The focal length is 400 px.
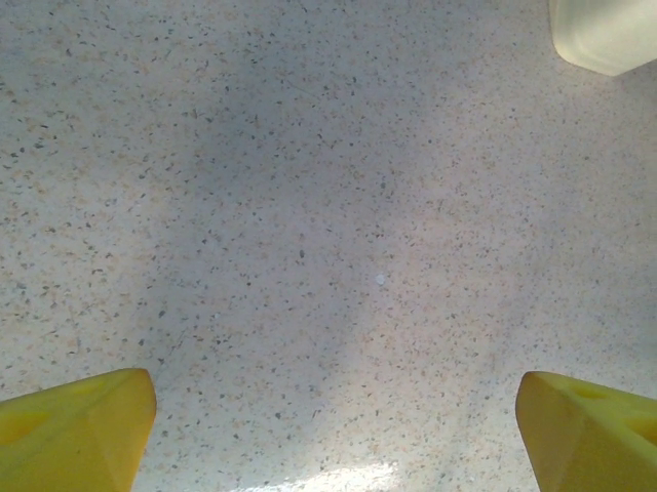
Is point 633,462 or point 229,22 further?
point 229,22

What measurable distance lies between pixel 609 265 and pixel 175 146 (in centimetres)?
42.5

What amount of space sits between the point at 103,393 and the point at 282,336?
0.608ft

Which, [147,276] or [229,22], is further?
[229,22]

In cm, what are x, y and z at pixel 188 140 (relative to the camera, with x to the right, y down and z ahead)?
(-8.7, -6.5, 24.8)

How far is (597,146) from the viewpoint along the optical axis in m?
0.42

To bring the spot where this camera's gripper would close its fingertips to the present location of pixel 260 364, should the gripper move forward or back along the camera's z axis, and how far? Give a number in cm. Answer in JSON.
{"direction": "forward", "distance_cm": 15.8}

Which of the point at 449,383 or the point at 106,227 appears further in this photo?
the point at 449,383

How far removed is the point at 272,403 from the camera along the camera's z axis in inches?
9.91

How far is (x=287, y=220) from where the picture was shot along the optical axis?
0.884 feet

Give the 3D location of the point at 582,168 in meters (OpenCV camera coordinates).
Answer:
(0.262, -0.079, 0.407)

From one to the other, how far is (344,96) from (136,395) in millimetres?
262

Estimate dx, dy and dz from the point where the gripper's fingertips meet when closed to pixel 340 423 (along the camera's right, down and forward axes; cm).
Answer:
(0.7, 8.6, 17.6)

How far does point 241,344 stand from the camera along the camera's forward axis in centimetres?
24.8

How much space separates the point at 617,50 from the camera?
1.299 ft

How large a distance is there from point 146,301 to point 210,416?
0.08 m

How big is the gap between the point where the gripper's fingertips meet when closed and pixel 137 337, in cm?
17.2

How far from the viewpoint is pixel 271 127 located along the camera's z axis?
272mm

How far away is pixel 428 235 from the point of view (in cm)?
31.6

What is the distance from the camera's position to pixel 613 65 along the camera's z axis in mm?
421

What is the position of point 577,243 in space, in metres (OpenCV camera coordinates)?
(0.246, -0.002, 0.391)

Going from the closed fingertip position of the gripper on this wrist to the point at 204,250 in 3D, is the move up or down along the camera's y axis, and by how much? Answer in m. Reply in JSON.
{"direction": "up", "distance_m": 0.031}

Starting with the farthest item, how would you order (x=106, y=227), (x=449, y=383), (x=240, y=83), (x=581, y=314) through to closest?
(x=581, y=314)
(x=449, y=383)
(x=240, y=83)
(x=106, y=227)

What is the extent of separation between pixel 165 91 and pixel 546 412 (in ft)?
0.84

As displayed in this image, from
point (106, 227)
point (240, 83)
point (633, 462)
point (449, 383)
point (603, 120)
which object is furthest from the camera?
point (603, 120)

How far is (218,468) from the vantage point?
234mm

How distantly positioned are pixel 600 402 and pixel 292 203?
221 millimetres
